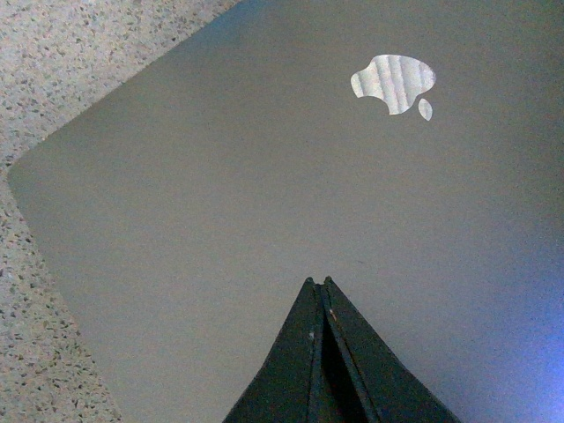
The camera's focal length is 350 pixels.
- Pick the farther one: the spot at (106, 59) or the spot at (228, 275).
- the spot at (106, 59)
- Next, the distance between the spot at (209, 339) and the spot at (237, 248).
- 4.2 cm
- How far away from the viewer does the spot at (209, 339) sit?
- 15.3 cm
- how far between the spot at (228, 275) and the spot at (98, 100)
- 11.4 cm
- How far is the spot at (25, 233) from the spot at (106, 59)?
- 9.9 cm
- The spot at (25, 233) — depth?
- 16.6 cm
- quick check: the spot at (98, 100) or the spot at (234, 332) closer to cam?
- the spot at (234, 332)
